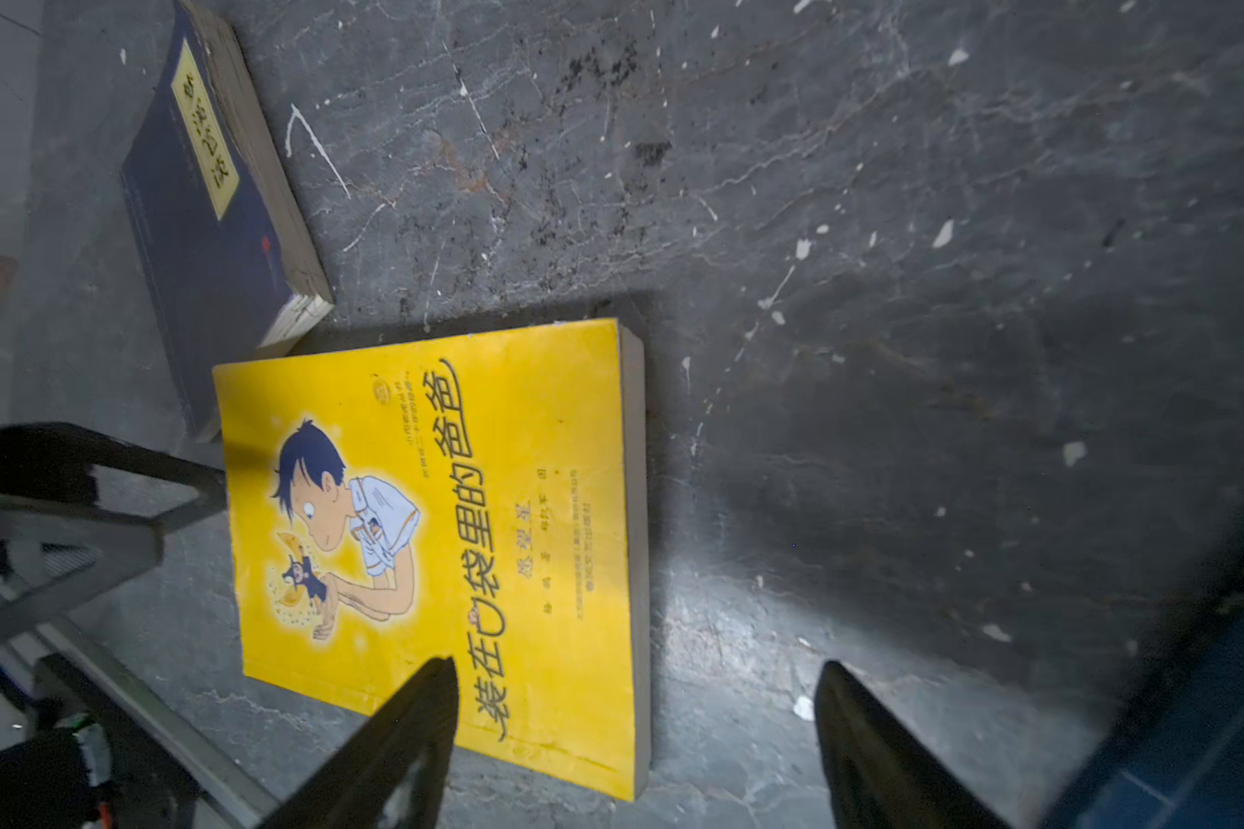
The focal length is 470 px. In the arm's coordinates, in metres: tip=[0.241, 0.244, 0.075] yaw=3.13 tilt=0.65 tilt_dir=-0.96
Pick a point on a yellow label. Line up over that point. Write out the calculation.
Yellow label: pixel (218, 170)
Where the gripper would land: (710, 587)
Offset right in the picture ≈ -0.254 m
Offset up in the picture ≈ 0.180 m
Picture right, in the arm's axes = (cos(yaw), sin(yaw)) = (cos(3.13), sin(3.13)) = (-1.000, 0.012)
Picture up, in the arm's axes = (-sin(yaw), cos(yaw)) = (-0.012, -1.000)
Move = offset right × picture right + offset up × picture up = -0.254 × (-1.000, 0.012) + 0.180 × (-0.012, -1.000) = (0.252, -0.183) m
Target = tip + move = (0.241, 0.244) + (0.252, -0.183) = (0.493, 0.061) m
Length of the move = √(0.252² + (-0.183)²) = 0.311 m
Lined up before moving (within 0.02 m)? 0.311 ≥ 0.02, so no
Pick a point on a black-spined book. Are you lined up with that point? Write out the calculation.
Black-spined book: pixel (237, 280)
Where the gripper would land: (710, 587)
Offset right in the picture ≈ -0.238 m
Offset up in the picture ≈ 0.124 m
Picture right, in the arm's axes = (cos(yaw), sin(yaw)) = (cos(3.13), sin(3.13)) = (-1.000, 0.012)
Picture up, in the arm's axes = (-sin(yaw), cos(yaw)) = (-0.012, -1.000)
Move = offset right × picture right + offset up × picture up = -0.238 × (-1.000, 0.012) + 0.124 × (-0.012, -1.000) = (0.237, -0.127) m
Target = tip + move = (0.241, 0.244) + (0.237, -0.127) = (0.478, 0.117) m
Length of the move = √(0.237² + (-0.127)²) = 0.269 m
Lined up (within 0.02 m)? 0.269 ≥ 0.02, so no
